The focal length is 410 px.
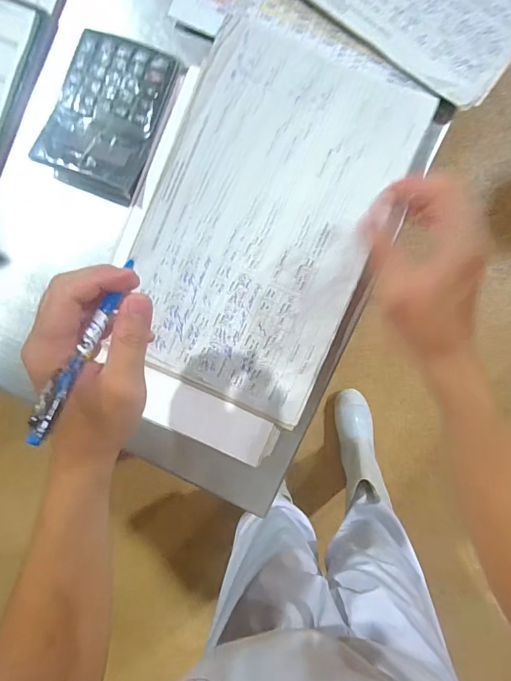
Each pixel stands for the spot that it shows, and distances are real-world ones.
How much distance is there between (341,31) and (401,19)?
0.06m

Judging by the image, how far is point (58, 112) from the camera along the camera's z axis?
404 millimetres

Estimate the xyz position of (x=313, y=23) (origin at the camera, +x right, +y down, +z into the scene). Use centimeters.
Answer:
(5.6, -30.9, 39.9)

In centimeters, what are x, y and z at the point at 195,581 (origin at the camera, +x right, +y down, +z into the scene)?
(-18.6, 74.8, 127.1)

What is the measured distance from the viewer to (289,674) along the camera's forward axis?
327 millimetres

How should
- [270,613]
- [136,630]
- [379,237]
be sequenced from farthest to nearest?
[136,630] > [270,613] > [379,237]

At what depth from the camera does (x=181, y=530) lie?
50.28 inches

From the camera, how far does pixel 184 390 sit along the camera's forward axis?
412 millimetres

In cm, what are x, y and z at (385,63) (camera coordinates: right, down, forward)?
(12.4, -26.4, 39.1)

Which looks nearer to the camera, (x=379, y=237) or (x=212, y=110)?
(x=379, y=237)

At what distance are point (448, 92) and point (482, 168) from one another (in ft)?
3.36

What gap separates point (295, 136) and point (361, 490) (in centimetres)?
78.5

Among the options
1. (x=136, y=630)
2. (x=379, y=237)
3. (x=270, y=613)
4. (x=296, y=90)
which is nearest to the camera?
(x=379, y=237)

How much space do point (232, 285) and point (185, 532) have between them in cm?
110.7

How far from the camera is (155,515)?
1283 mm

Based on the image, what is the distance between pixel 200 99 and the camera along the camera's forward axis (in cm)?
39.8

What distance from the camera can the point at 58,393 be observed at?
24.0 cm

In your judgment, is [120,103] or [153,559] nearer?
[120,103]

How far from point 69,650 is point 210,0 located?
0.58 meters

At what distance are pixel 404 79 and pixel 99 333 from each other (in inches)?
14.34

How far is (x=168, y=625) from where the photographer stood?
49.82 inches

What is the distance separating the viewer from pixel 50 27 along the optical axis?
0.42m

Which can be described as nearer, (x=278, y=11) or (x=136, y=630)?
(x=278, y=11)
